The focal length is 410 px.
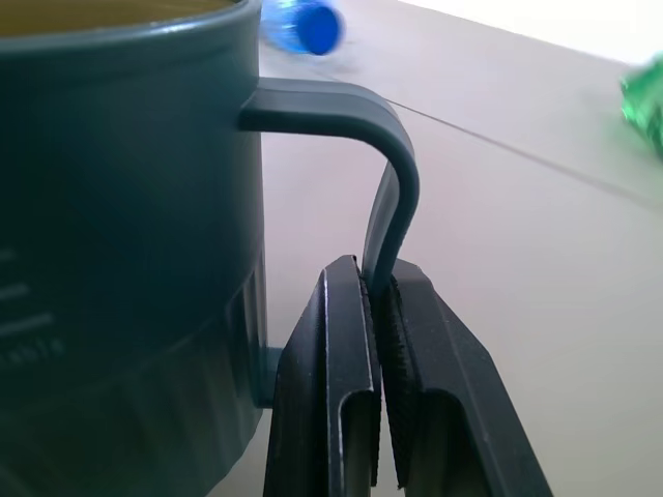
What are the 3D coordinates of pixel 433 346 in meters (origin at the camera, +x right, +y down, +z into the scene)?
(0.017, 0.015, 0.064)

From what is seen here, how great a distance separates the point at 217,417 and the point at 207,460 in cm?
1.4

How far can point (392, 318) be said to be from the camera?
0.229 ft

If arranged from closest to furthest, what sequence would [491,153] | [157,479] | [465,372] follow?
[465,372] → [157,479] → [491,153]

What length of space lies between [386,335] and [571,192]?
0.775 ft

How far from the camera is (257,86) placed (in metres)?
0.066

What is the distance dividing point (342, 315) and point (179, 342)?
0.096 feet

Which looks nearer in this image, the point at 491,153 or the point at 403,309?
the point at 403,309

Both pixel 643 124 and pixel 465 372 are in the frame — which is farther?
pixel 643 124

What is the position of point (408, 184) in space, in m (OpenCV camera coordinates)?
(0.013, -0.010, 0.066)

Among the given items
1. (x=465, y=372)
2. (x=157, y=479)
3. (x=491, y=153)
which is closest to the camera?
(x=465, y=372)

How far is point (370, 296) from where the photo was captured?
7.7 centimetres

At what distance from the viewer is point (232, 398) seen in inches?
3.55

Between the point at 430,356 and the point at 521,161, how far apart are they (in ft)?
0.824

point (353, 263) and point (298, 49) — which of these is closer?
point (353, 263)

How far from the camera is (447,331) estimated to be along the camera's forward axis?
6.6cm

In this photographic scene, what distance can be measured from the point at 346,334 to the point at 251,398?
0.044m

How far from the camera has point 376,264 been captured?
7.5 centimetres

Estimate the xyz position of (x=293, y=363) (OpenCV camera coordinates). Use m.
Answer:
(-0.005, 0.018, 0.064)

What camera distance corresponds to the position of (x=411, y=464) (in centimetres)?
6.4

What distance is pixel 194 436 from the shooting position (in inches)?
3.38

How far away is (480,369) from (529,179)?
230mm

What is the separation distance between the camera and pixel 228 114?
62mm
